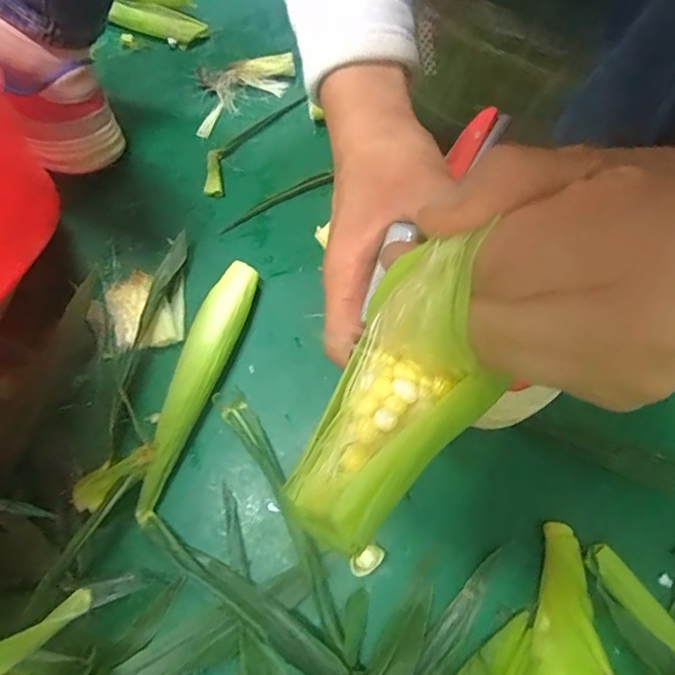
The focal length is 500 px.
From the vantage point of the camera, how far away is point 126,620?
367 mm

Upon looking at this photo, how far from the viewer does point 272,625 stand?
345 mm

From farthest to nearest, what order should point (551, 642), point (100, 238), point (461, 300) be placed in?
point (100, 238) > point (551, 642) > point (461, 300)

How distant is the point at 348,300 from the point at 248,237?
0.907 feet

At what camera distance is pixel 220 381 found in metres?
0.42

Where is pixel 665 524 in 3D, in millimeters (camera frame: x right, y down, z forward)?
(243, 139, 365)

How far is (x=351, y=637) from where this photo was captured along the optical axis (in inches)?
13.61

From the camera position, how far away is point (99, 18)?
43.5 cm

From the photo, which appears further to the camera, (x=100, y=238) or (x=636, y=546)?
(x=100, y=238)

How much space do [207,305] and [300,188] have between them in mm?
153

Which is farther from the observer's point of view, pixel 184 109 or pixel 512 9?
pixel 184 109

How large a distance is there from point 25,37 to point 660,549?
63.7 cm

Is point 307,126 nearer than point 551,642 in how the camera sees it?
No

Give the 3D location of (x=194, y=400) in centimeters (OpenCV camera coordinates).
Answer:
(-11.1, 4.9, 39.3)

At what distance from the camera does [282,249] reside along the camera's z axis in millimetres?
463

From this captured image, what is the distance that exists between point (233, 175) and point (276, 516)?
0.32m

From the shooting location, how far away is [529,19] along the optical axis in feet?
1.14

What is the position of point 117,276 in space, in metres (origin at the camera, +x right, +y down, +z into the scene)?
(-0.201, -0.056, 0.463)

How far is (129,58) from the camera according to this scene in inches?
22.30

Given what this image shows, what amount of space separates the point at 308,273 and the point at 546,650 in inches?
12.90

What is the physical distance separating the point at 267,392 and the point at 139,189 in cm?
25.3

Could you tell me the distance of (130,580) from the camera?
37.1cm

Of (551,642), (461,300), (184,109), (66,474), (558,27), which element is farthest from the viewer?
(184,109)
